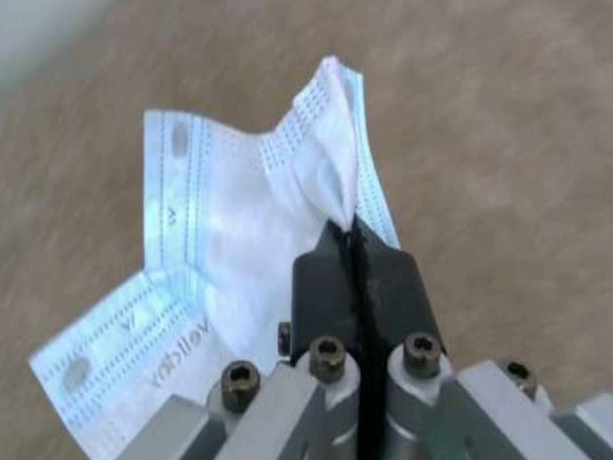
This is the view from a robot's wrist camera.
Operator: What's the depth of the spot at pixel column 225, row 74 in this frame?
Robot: 44.0 cm
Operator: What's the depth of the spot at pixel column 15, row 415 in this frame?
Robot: 32.1 cm
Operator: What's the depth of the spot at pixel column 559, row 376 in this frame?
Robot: 34.2 cm
